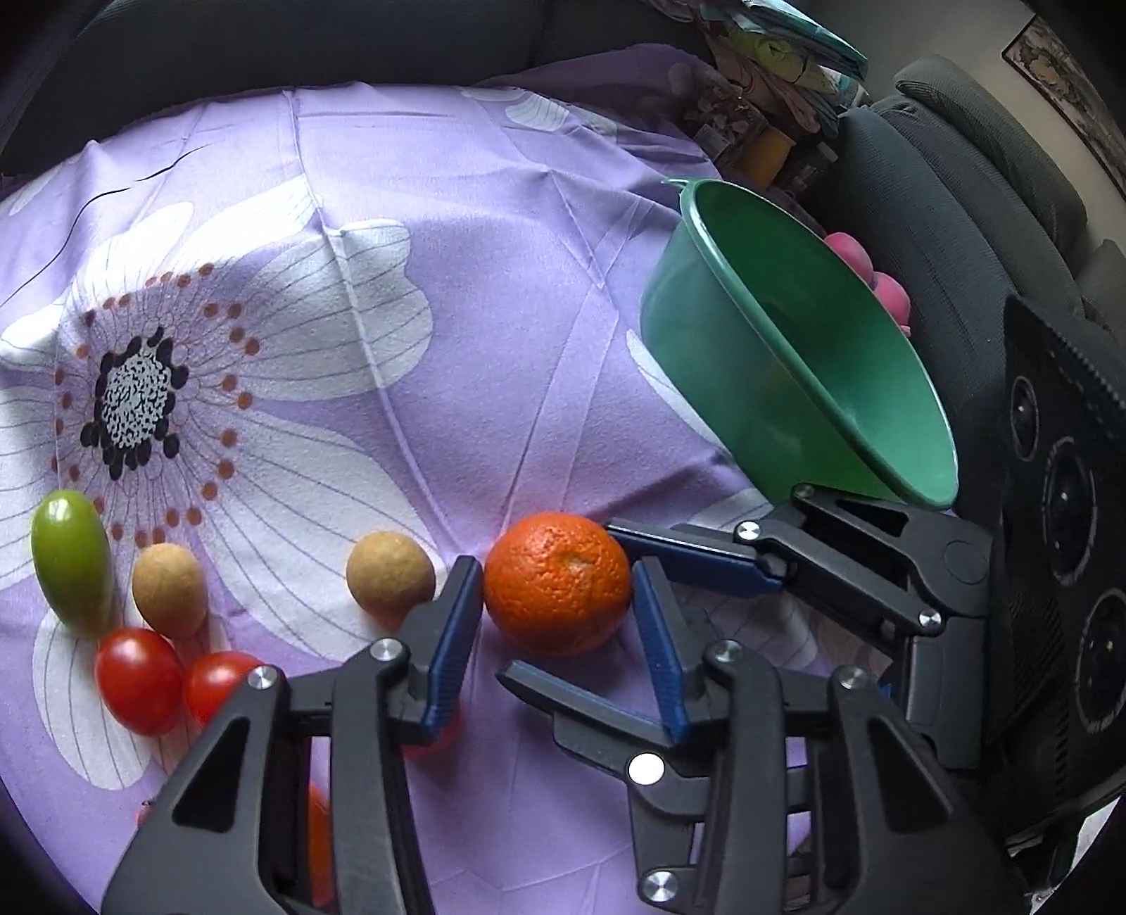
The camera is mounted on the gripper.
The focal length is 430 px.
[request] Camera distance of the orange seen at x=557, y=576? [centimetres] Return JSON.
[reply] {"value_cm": 10.4}
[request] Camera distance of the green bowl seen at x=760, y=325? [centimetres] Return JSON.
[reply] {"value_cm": 11.7}
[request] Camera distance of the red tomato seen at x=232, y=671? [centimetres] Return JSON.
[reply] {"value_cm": 7.4}
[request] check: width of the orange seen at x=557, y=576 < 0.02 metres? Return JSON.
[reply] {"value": false}
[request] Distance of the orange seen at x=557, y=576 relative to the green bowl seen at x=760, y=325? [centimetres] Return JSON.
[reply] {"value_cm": 9.4}
